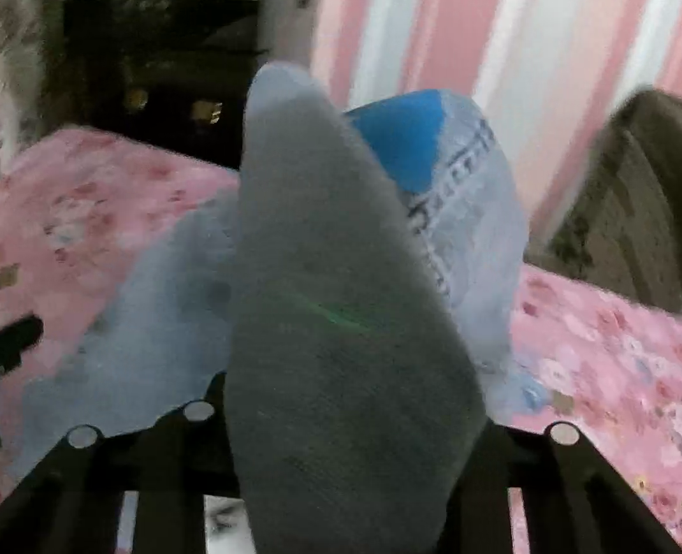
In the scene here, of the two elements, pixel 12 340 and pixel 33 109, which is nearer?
pixel 12 340

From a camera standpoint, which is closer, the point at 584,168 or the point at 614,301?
the point at 614,301

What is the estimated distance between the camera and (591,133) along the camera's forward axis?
662 mm

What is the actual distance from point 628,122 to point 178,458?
84.6 cm

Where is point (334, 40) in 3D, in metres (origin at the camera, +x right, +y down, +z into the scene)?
(-0.008, -0.455, 0.664)

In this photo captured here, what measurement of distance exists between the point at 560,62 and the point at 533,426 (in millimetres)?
665

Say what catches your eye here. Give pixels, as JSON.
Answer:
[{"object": "shirt", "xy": [343, 356]}]

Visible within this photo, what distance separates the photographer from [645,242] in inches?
20.61

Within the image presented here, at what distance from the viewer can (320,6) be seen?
61.4 cm

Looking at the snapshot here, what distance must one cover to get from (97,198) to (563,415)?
18.45 inches

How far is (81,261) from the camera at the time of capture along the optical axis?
0.924ft

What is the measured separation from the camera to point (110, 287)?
27.3 centimetres

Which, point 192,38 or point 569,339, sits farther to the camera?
point 192,38

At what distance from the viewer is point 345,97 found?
74.9cm

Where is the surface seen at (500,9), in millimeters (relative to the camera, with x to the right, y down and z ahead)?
(299, -470, 547)

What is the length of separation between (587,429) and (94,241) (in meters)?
0.45

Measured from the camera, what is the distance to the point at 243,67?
0.43 metres

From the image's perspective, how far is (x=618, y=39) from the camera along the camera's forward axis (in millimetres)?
506
